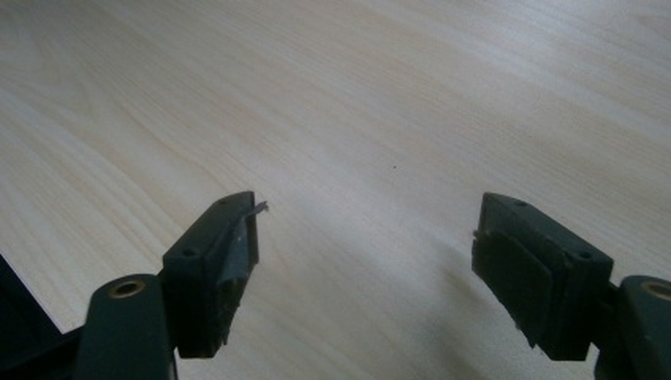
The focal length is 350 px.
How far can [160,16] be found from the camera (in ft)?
0.622

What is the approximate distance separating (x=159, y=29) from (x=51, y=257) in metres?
0.126

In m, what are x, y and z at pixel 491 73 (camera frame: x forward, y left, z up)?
(0.155, -0.071, 0.053)

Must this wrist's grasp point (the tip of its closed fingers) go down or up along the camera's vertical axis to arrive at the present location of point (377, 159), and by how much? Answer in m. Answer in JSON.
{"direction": "up", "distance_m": 0.019}

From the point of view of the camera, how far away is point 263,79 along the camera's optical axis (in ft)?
0.539

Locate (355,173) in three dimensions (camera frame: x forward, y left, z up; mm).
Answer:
(140, -8, 7)

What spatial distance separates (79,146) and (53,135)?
1.7 cm

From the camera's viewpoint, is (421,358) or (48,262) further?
(48,262)

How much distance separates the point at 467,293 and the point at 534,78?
0.102 metres

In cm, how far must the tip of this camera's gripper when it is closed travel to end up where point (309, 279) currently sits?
3.3

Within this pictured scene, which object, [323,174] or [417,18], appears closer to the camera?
[323,174]

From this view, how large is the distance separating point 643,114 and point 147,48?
0.764 feet

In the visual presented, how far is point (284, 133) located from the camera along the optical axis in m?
0.150

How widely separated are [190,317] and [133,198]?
3.83 inches

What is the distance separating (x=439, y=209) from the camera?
0.428ft

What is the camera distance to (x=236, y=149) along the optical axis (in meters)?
0.149

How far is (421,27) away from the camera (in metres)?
0.171

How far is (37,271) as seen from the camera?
0.132 m

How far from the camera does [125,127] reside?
15.9cm

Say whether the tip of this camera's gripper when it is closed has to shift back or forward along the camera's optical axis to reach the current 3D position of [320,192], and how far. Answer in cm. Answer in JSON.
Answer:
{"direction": "forward", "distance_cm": 2.5}

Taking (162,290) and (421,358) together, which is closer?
(162,290)

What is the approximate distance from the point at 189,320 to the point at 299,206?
7.3 centimetres

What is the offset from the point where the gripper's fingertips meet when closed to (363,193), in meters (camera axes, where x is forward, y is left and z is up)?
(0.023, -0.002, 0.005)

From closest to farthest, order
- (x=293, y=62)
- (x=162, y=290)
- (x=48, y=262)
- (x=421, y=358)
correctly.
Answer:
(x=162, y=290) → (x=421, y=358) → (x=48, y=262) → (x=293, y=62)

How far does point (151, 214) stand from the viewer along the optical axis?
0.139 metres

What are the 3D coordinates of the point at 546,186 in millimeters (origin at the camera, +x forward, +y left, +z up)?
(131, -81, 1)

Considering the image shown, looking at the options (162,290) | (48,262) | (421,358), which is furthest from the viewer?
(48,262)
